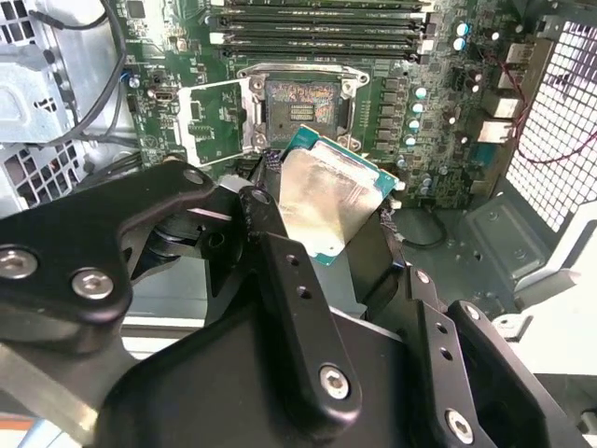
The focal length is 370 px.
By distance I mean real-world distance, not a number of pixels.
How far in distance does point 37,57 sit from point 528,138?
330 millimetres

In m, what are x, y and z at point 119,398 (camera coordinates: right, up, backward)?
(-0.026, -0.025, -0.053)

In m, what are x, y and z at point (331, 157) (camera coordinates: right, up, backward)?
(0.013, 0.024, -0.137)

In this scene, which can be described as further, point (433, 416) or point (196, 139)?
point (196, 139)

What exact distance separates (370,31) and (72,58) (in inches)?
9.34

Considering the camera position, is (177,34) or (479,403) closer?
(479,403)

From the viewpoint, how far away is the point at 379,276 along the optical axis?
0.419 ft

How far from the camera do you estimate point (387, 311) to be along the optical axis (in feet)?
0.367

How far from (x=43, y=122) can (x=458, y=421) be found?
0.267 meters

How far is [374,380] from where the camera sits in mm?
75

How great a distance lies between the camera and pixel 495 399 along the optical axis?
91mm

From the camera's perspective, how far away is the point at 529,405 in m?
0.084

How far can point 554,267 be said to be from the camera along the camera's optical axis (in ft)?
0.726

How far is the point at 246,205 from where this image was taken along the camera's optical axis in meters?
0.106

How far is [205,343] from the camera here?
65 millimetres

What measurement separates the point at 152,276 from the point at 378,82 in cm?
22.7

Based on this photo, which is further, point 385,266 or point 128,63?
point 128,63

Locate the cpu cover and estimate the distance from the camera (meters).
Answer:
(216, 121), 0.311 meters
